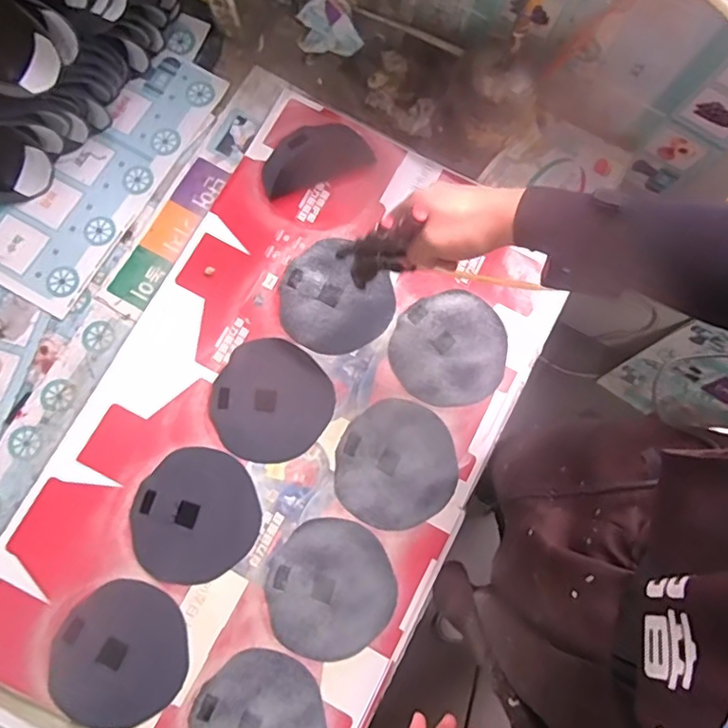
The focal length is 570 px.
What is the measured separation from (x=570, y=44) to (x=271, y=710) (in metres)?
0.867

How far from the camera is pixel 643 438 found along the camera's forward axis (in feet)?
1.680

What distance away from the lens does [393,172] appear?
76.9 centimetres

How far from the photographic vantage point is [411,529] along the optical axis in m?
0.688

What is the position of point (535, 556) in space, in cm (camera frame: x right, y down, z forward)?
(13.4, 15.0, 44.7)

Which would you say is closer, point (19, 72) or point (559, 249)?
point (559, 249)

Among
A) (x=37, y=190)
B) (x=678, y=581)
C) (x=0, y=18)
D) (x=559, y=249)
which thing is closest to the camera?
(x=678, y=581)

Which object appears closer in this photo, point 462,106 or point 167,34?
point 462,106

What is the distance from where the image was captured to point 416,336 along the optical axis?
2.378 feet

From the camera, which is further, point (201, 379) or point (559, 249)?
point (201, 379)

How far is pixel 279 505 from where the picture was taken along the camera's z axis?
2.279ft

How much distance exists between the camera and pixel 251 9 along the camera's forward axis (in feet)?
2.496

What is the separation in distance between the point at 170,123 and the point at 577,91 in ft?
1.842

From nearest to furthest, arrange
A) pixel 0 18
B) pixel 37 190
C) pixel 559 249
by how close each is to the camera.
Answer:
1. pixel 559 249
2. pixel 0 18
3. pixel 37 190

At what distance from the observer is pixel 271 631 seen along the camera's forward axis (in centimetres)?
67.0

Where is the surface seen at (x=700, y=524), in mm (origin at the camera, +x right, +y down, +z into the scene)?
(190, 90, 315)

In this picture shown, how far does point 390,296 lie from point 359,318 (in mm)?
48

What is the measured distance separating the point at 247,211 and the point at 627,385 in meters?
1.101

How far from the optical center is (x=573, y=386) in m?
1.480

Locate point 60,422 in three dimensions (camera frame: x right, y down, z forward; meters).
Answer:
(-0.370, 0.070, 0.721)

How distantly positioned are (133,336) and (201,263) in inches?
4.98

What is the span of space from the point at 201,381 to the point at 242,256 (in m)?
0.169

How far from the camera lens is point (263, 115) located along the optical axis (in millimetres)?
786
